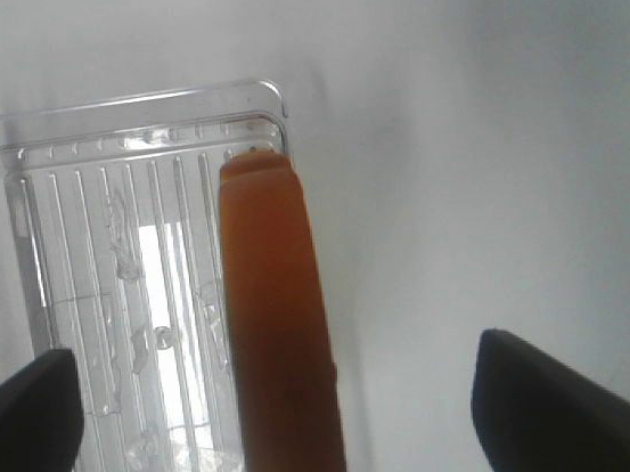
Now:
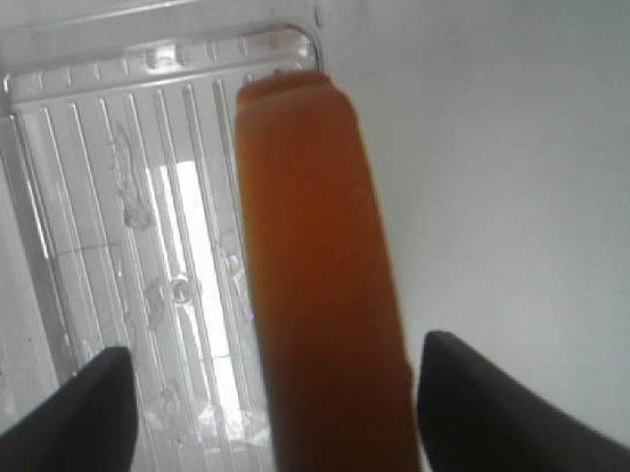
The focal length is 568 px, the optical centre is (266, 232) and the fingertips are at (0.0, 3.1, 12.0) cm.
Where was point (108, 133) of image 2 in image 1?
[107, 196]
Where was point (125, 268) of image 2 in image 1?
[115, 316]
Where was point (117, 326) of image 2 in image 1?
[105, 370]
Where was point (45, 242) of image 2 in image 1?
[43, 291]
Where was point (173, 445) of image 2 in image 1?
out of view
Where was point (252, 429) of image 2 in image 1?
[224, 469]
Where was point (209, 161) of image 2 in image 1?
[192, 222]
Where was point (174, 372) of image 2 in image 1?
[154, 414]
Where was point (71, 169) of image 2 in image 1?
[71, 226]
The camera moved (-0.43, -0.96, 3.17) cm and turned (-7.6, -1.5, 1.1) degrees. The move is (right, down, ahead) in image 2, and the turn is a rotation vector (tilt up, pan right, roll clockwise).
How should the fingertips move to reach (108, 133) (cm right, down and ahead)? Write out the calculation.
Match in image 1: (107, 196)
Lens distortion: small
With the camera's turn undone = (107, 196) rotated by (7.6, 1.5, -1.1) degrees = (119, 123)
Parallax in x = 119 - 108 = 11 px
Pixels from centre = 119 - 266 = -147 px
Depth = (focal length * move right - pixels from centre * move ahead) / parallax = (568 * (-0.43) - (-147) * 3.17) / 11 = (-244.24 - (-465.99)) / 11 = 221.75 / 11 = 20.2 cm
Right of the camera = (x - centre x) * depth / focal length = (108 - 266) * 20.2 / 568 = -5.6 cm
Down from the camera = (y - centre y) * depth / focal length = (133 - 232) * 20.2 / 568 = -3.5 cm
Offset = (right, down, depth) - fingertips = (-5.6, -3.5, 20.2) - (0.0, 3.1, 12.0) = (-5.6, -6.6, 8.2) cm
Between the fingers? no
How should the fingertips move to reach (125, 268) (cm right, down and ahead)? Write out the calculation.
Match in image 1: (115, 316)
Lens distortion: small
With the camera's turn undone = (115, 316) rotated by (7.6, 1.5, -1.1) degrees = (133, 242)
Parallax in y = 242 - 268 = -26 px
Pixels from centre = 242 - 232 = 10 px
Depth = (focal length * move down - pixels from centre * move ahead) / parallax = (568 * (-0.96) - 10 * 3.17) / (-26) = (-545.28 - 31.7) / (-26) = -576.98 / (-26) = 22.2 cm
Right of the camera = (x - centre x) * depth / focal length = (125 - 266) * 22.2 / 568 = -5.5 cm
Down from the camera = (y - centre y) * depth / focal length = (268 - 232) * 22.2 / 568 = 1.4 cm
Offset = (right, down, depth) - fingertips = (-5.5, 1.4, 22.2) - (0.0, 3.1, 12.0) = (-5.5, -1.7, 10.2) cm
Between the fingers? no
